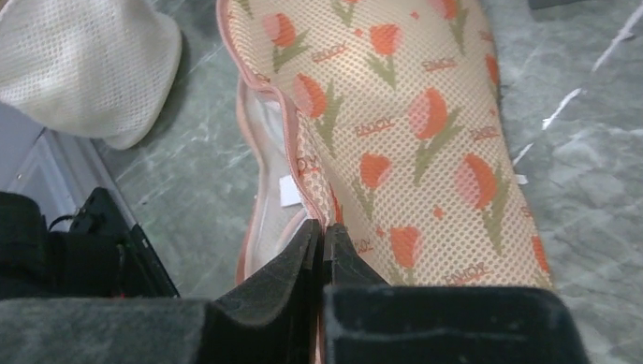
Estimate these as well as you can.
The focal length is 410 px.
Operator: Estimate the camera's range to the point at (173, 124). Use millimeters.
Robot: 435 mm
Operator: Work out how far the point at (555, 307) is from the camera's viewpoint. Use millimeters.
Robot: 32 mm
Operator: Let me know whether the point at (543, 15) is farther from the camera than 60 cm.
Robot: no
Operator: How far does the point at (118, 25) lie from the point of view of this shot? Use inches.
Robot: 14.8 in
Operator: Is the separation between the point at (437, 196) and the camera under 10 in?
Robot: yes
